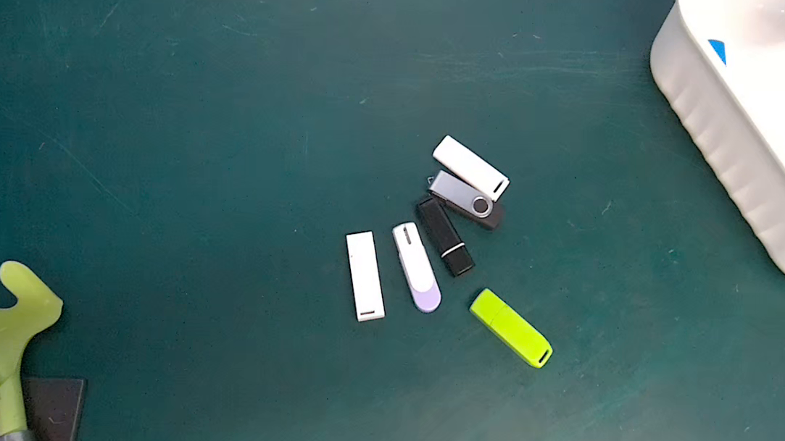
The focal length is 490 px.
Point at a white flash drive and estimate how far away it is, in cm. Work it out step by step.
Position in the image: (426, 294)
Opposite edges: (402, 223), (431, 311)
Apparent size = √((431 − 402)² + (311 − 223)²) = 93 px
Physical size ≈ 5.8 cm
Depth = focal length × physical size ÷ apparent size = 490 × 5.8 ÷ 93 = 30.6 cm
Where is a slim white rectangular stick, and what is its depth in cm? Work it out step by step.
Position in the image: (358, 242)
Opposite edges: (359, 233), (371, 319)
Apparent size = √((371 − 359)² + (319 − 233)²) = 87 px
Physical size ≈ 5.4 cm
Depth = focal length × physical size ÷ apparent size = 490 × 5.4 ÷ 87 = 30.4 cm
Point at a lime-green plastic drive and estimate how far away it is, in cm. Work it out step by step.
Position in the image: (493, 312)
Opposite edges: (477, 297), (546, 360)
Apparent size = √((546 − 477)² + (360 − 297)²) = 93 px
Physical size ≈ 5.8 cm
Depth = focal length × physical size ÷ apparent size = 490 × 5.8 ÷ 93 = 30.6 cm
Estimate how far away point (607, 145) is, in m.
0.36
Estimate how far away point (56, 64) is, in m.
0.36
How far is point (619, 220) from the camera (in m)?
0.34
